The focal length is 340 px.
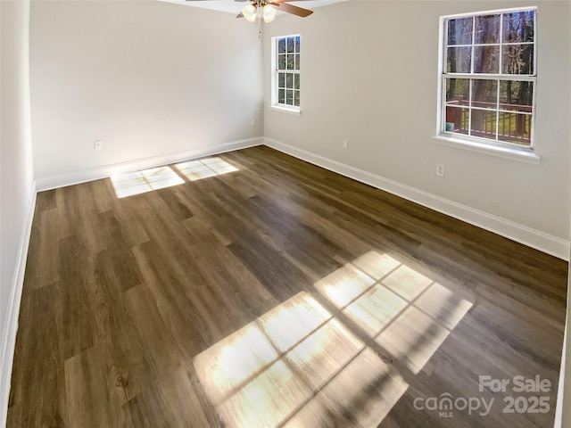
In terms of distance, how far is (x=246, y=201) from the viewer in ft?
13.1

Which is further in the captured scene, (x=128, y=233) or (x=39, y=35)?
(x=39, y=35)

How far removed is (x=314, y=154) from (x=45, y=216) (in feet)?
11.8

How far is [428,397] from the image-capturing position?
1.62 metres

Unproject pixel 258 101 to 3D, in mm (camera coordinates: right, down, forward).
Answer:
(-502, -2083, 6262)

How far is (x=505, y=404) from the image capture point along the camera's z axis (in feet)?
5.19

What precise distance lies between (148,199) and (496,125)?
3771 mm

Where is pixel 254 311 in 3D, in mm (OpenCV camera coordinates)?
(-200, 634, 2203)

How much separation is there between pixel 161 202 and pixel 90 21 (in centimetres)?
253

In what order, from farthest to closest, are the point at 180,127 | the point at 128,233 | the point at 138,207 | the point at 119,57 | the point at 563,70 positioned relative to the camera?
the point at 180,127 > the point at 119,57 > the point at 138,207 > the point at 128,233 > the point at 563,70

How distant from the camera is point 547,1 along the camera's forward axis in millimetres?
2533

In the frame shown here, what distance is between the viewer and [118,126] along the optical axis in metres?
4.83

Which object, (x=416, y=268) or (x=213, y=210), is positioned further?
(x=213, y=210)

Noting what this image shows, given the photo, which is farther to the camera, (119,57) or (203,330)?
(119,57)

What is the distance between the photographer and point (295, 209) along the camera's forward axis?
3777 millimetres

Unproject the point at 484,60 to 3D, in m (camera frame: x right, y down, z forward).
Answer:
(1.81, -1.40, 3.08)

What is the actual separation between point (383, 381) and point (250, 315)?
87 cm

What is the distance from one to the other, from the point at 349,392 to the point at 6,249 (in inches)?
83.9

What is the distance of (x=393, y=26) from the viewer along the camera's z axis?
12.2 feet

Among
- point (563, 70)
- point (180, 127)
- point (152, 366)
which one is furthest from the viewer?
point (180, 127)

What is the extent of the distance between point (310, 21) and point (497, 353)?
4647mm

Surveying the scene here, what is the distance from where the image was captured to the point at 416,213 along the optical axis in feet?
11.9

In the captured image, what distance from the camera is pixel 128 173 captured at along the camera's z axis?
5047 millimetres
